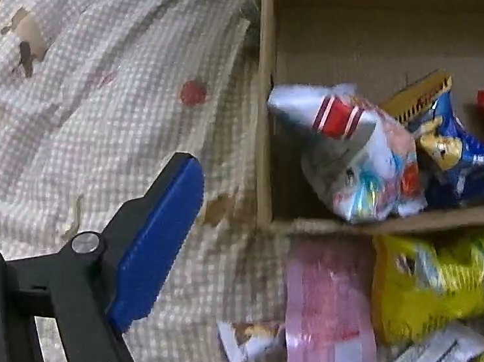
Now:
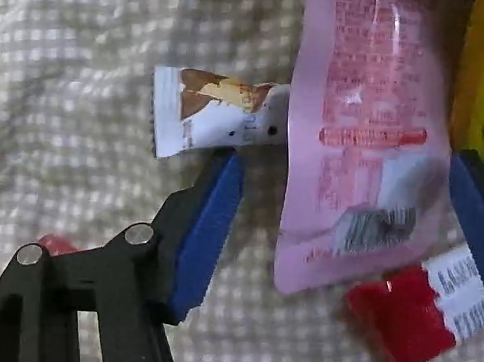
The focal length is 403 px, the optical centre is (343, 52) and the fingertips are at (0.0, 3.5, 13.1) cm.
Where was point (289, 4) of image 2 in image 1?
[280, 272]
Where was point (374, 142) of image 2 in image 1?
[329, 338]
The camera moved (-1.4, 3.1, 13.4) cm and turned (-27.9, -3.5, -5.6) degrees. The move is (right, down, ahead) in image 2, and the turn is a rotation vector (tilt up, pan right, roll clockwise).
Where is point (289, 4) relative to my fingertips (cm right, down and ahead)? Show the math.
Match in image 1: (280, 272)
Lens distortion: too large to triangulate
Depth by eye ≈ 13.9 cm
Right of the camera = (x − centre x) × depth / focal length = (289 − 343) × 13.9 / 403 = -1.9 cm
Down from the camera = (y − centre y) × depth / focal length = (4 − 52) × 13.9 / 403 = -1.7 cm
Offset = (right, down, depth) − fingertips = (-1.9, -1.7, 13.9) − (0.0, 3.5, 13.1) = (-1.9, -5.2, 0.8) cm
If I closed now, would that point be between the fingertips? no
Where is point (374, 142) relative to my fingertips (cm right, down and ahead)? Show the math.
Match in image 1: (329, 338)
Lens distortion: too large to triangulate
Depth by eye ≈ 11.2 cm
Right of the camera = (x − centre x) × depth / focal length = (374 − 343) × 11.2 / 403 = 0.9 cm
Down from the camera = (y − centre y) × depth / focal length = (142 − 52) × 11.2 / 403 = 2.5 cm
Offset = (right, down, depth) − fingertips = (0.9, 2.5, 11.2) − (0.0, 3.5, 13.1) = (0.9, -1.0, -1.9) cm
If I closed now, would that point be between the fingertips? maybe
